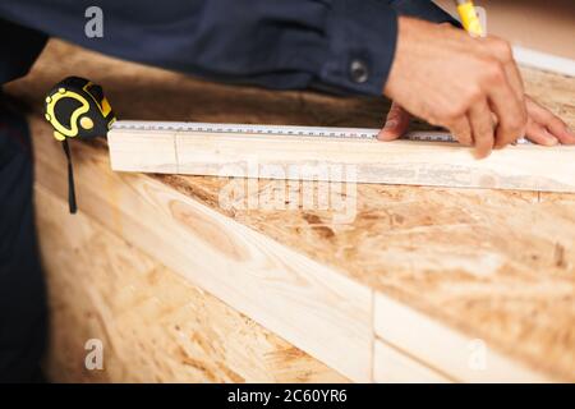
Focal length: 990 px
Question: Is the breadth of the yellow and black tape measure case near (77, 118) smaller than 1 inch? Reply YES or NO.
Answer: NO

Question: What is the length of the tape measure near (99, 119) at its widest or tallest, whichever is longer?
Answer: 19 inches

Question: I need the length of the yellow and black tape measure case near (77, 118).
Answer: 5 inches

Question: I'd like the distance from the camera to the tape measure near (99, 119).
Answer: 39 inches

